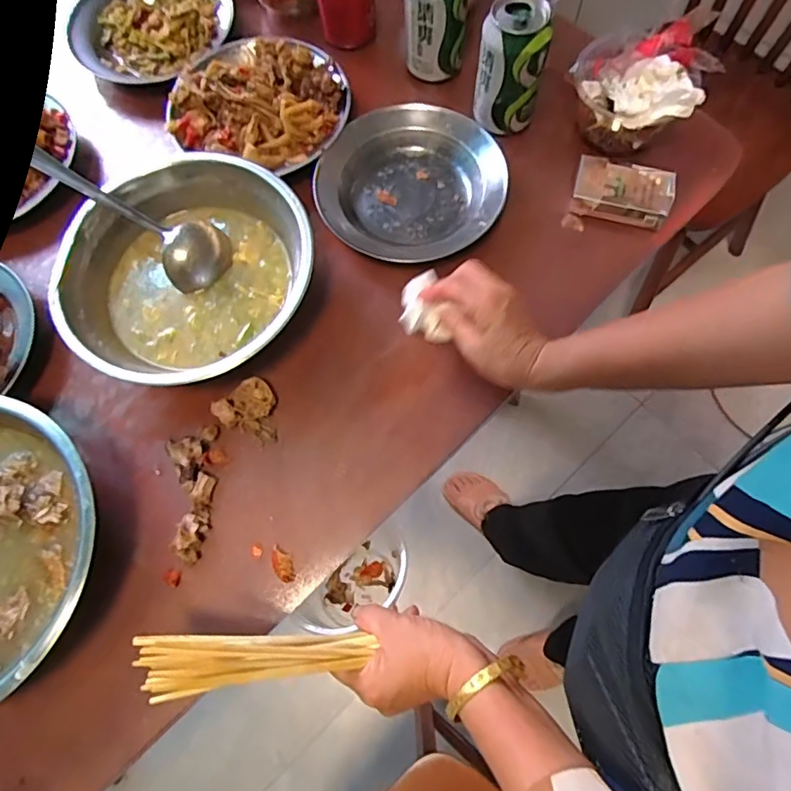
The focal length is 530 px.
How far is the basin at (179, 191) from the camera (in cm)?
49.2
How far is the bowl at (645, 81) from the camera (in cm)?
53.2
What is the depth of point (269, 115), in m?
0.551
